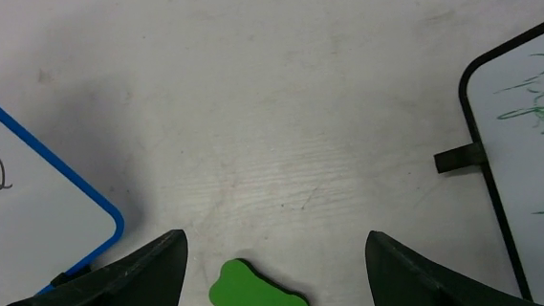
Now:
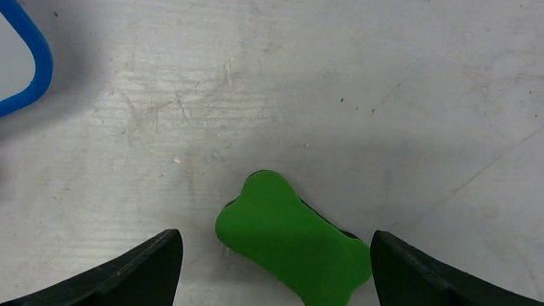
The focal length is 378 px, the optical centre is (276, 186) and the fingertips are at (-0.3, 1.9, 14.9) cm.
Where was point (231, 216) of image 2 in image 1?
[217, 288]
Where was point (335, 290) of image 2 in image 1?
out of view
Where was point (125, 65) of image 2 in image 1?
[162, 210]
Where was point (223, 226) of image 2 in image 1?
[213, 295]
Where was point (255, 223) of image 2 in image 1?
[233, 290]
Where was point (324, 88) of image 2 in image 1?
[270, 200]
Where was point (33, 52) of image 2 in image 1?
[113, 216]
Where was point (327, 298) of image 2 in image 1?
out of view
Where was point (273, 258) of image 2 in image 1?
out of view
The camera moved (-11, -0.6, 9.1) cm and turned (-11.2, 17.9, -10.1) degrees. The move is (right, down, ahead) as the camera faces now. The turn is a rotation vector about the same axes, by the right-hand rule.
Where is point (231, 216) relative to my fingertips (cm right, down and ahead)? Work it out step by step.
Same point in image 1: (217, 288)
Lens distortion: small
With the camera's turn undone = (217, 288) rotated by (11.2, -17.9, 10.1) degrees = (77, 195)
Parallax in x = 77 - 231 = -154 px
Pixels from centre = 77 - 276 = -199 px
Depth = (focal length * move right - pixels from centre * move ahead) / parallax = (378 * (-11) - (-199) * 9.1) / (-154) = (-4158 - (-1810.9)) / (-154) = -2347.1 / (-154) = 15.2 cm
Right of the camera = (x - centre x) * depth / focal length = (231 - 276) * 15.2 / 378 = -1.8 cm
Down from the camera = (y - centre y) * depth / focal length = (216 - 186) * 15.2 / 378 = 1.2 cm
From the fingertips = (right, down, depth) - fingertips = (-1.8, 1.2, 15.2) - (-0.3, 1.9, 14.9) = (-1.5, -0.7, 0.3) cm
If I closed now, would that point be between the fingertips? maybe
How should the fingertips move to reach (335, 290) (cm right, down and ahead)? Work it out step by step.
Same point in image 1: out of view, so can't triangulate
Depth by eye ≈ 16.7 cm
Right of the camera = (x - centre x) * depth / focal length = (335 - 276) * 16.7 / 378 = 2.6 cm
Down from the camera = (y - centre y) * depth / focal length = (290 - 186) * 16.7 / 378 = 4.6 cm
From the fingertips = (right, down, depth) - fingertips = (2.6, 4.6, 16.7) - (-0.3, 1.9, 14.9) = (2.9, 2.7, 1.8) cm
If I closed now, would that point be between the fingertips? no
